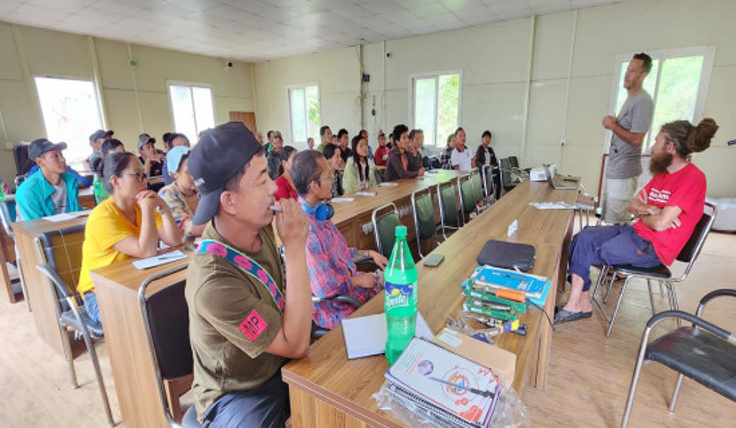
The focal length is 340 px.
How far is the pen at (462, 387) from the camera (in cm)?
75.8
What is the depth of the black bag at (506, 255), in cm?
163.2
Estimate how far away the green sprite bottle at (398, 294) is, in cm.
95.8
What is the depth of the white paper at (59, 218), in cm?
264.6
